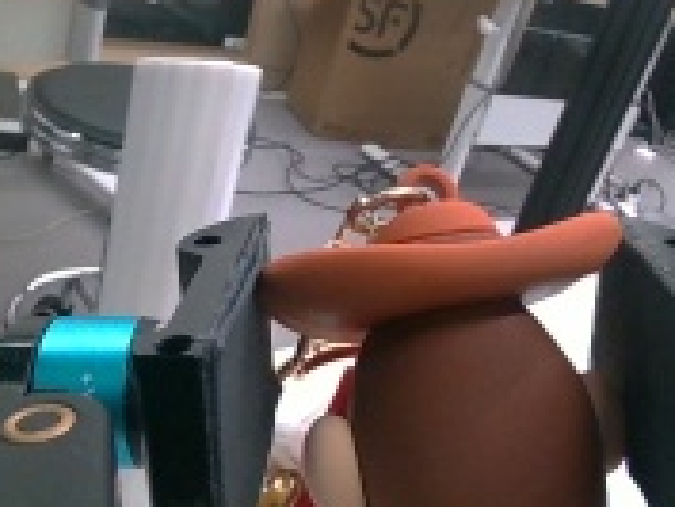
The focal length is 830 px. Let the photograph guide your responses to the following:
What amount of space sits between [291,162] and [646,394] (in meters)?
2.613

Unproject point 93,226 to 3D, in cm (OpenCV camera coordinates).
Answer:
(-56.6, -6.1, 194.5)

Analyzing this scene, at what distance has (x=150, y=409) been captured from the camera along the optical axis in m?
0.080

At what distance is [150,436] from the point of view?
0.081m

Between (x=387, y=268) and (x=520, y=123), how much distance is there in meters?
2.590

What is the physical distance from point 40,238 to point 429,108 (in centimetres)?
159.6

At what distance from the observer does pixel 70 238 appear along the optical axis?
1.881 m

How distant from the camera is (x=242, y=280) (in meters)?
0.094

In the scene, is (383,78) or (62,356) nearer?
(62,356)

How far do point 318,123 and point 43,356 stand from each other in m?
2.865

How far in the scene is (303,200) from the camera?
96.62 inches

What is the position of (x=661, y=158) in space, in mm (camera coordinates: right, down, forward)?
(1625, -477, 4112)

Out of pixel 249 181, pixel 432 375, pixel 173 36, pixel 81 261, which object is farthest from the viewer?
pixel 173 36

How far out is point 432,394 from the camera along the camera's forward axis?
93mm

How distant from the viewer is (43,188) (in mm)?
2041

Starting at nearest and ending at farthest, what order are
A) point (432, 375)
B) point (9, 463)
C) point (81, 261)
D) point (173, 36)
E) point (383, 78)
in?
1. point (9, 463)
2. point (432, 375)
3. point (81, 261)
4. point (173, 36)
5. point (383, 78)

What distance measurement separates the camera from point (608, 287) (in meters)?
0.106

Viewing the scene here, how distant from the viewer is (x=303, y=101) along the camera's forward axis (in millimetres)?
2989

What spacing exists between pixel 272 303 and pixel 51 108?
3.575ft

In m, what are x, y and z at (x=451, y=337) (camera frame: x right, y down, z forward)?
(0.013, 0.010, 0.095)

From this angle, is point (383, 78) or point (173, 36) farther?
point (383, 78)

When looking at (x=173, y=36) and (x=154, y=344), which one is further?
(x=173, y=36)

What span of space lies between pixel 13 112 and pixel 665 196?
2.609 metres
